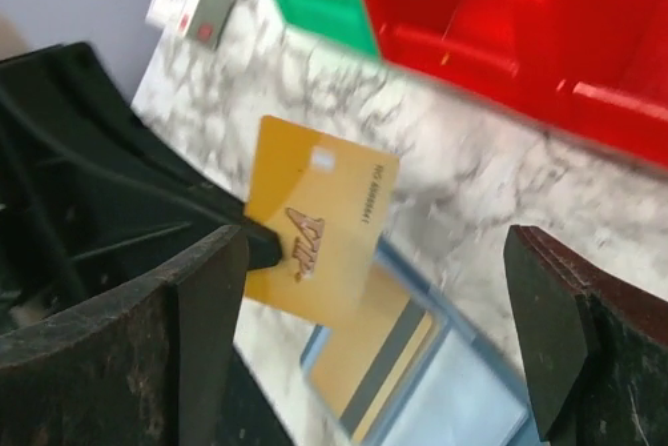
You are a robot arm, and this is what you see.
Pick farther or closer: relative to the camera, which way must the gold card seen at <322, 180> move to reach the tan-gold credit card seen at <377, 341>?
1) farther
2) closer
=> 1)
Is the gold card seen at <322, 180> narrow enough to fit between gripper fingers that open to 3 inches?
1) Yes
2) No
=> 1)
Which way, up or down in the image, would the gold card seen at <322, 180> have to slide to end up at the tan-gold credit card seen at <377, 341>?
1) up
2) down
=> 2)
